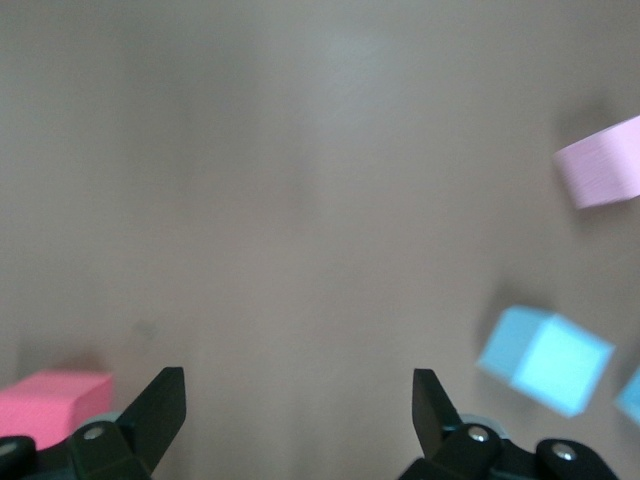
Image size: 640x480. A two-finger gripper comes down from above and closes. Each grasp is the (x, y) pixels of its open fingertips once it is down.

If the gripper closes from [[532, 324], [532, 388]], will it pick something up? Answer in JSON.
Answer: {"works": false, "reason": "too_narrow"}

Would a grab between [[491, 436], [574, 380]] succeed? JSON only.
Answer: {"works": false, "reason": "slips"}

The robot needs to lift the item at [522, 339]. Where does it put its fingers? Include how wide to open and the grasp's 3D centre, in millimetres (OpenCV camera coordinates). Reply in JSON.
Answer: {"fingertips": [[497, 386], [577, 325]], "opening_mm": 90, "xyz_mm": [186, 97, 333]}

